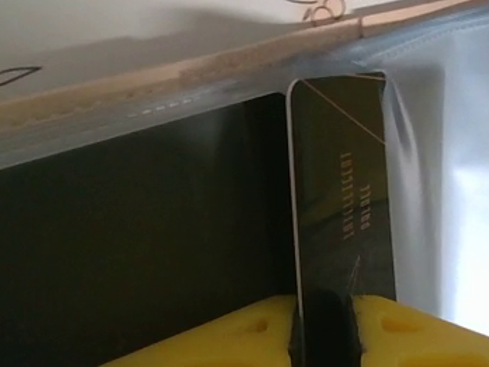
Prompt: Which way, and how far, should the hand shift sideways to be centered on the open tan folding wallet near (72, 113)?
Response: 38 millimetres left.

